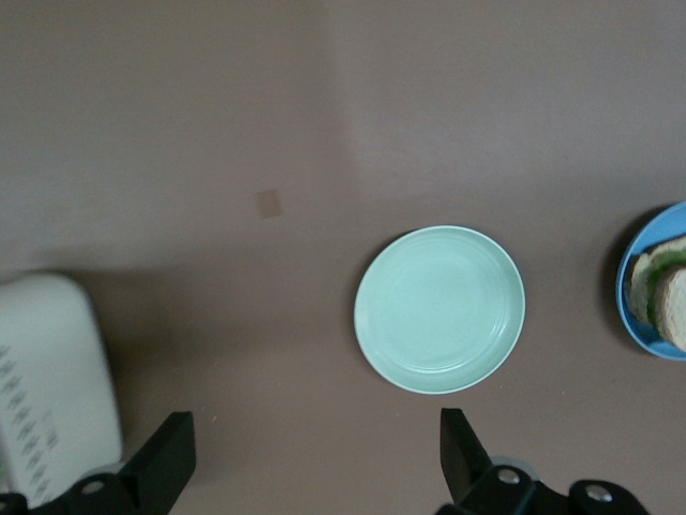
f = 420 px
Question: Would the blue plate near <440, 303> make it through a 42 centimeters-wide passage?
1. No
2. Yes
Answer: 2

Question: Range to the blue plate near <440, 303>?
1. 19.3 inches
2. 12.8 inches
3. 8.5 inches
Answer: 1

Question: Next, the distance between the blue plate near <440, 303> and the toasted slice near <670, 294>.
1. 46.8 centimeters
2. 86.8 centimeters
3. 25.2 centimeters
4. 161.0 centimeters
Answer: 3

